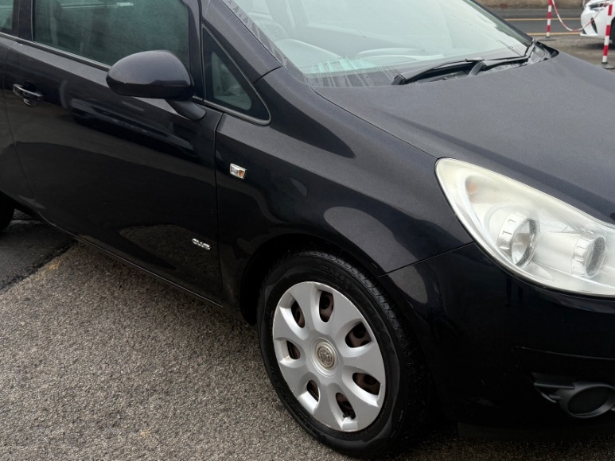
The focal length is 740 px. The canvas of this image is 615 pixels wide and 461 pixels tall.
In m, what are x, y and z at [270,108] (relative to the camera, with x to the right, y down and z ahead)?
(-0.11, -0.38, 2.28)

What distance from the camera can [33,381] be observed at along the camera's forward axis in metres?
2.86

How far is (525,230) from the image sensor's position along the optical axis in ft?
6.16

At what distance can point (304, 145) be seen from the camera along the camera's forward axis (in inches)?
86.3

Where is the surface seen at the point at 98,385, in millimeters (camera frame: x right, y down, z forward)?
(-753, 560, 2808)

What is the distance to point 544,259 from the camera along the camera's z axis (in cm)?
186

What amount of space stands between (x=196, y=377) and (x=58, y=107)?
122 centimetres

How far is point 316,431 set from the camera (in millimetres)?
2376

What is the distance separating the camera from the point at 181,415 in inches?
103

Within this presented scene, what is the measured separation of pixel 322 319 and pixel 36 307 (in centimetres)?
171

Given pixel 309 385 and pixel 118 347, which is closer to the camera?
pixel 309 385

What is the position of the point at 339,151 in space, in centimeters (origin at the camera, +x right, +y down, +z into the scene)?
(9, -23, 212)

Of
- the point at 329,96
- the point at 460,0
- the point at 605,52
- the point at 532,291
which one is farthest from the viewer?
the point at 605,52

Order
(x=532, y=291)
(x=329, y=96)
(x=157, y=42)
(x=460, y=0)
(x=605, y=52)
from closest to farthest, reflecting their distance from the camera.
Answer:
1. (x=532, y=291)
2. (x=329, y=96)
3. (x=157, y=42)
4. (x=460, y=0)
5. (x=605, y=52)

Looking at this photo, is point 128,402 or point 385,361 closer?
point 385,361

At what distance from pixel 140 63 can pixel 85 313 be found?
137 cm

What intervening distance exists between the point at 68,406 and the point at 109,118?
1030mm

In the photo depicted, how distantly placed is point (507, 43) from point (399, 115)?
44.3 inches

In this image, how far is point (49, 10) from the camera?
10.6ft

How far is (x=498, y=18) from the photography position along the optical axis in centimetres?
331

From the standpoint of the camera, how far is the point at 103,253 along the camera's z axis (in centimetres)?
319

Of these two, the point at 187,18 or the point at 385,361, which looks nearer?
the point at 385,361

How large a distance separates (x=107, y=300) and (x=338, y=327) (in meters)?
1.62
